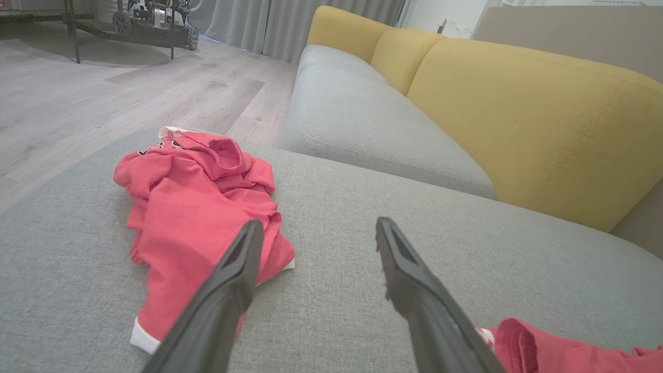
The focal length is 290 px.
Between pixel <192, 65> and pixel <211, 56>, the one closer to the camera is pixel <192, 65>.
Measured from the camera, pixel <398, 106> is 1.08 metres away.
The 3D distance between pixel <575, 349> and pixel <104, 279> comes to 0.36 metres.
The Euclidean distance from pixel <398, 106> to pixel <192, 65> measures 1.82 metres.
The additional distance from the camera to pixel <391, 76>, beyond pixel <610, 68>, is 1.32 metres.
